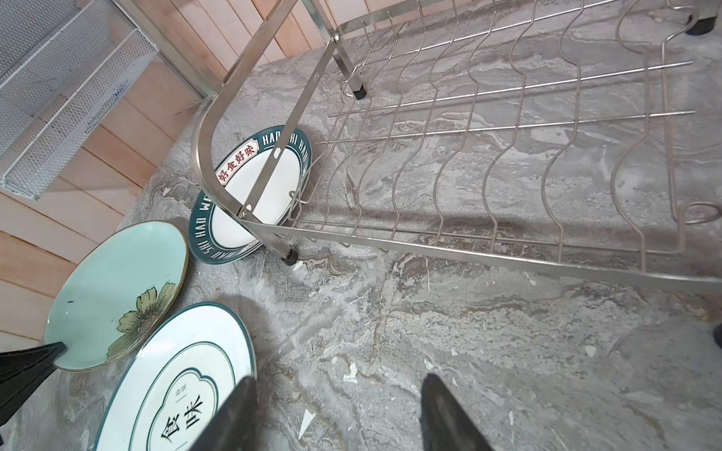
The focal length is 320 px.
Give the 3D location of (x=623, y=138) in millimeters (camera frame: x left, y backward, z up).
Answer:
(-195, -250, 61)

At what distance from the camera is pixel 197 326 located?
1.136ft

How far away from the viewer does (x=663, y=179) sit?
22.6 centimetres

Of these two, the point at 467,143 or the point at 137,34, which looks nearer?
the point at 467,143

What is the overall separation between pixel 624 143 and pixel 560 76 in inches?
3.55

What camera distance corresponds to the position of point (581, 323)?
210 mm

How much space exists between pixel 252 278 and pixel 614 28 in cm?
42.4

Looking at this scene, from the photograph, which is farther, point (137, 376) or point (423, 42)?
point (423, 42)

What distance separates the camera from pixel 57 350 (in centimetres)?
35.2

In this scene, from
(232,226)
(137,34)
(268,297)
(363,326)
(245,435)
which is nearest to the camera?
(245,435)

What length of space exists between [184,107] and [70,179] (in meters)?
0.270

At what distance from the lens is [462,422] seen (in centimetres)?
7.7

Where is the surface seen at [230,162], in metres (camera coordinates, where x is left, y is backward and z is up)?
(0.201, -0.476, 0.090)

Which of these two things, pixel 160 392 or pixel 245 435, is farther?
pixel 160 392

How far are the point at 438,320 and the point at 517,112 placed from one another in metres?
0.194

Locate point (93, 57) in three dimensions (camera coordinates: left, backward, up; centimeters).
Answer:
(47.1, -52.3, 27.6)

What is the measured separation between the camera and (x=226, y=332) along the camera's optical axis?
1.060 ft

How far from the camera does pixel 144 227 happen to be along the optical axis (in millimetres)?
458

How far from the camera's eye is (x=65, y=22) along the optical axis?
488 mm

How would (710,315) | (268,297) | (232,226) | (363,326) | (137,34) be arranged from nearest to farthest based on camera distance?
(710,315)
(363,326)
(268,297)
(232,226)
(137,34)

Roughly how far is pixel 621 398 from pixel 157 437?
0.371 m

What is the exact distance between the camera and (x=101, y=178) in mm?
612

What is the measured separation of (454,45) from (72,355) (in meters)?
0.571
